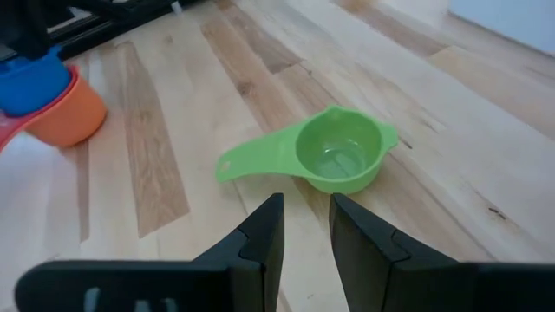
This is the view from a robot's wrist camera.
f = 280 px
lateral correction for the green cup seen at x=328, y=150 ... Right
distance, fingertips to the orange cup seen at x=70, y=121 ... 312 millimeters
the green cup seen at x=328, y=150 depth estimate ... 230 millimeters
